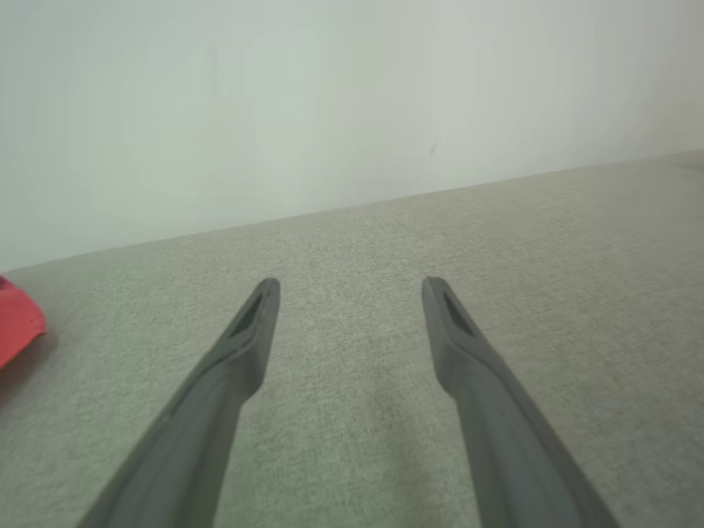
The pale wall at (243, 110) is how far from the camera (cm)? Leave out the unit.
43.0
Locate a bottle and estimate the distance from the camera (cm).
Not in frame.
